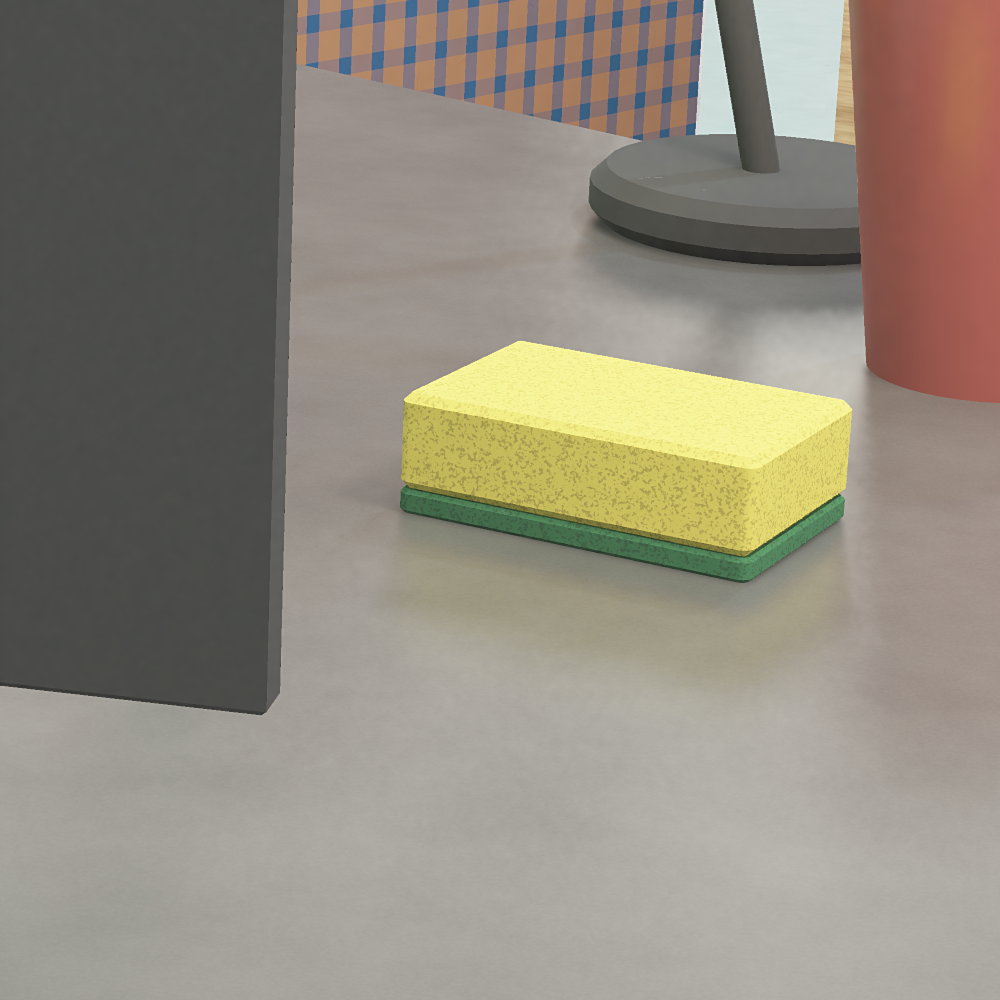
- the sponge depth estimate: 79.2cm
- the sponge measured length: 10.7cm
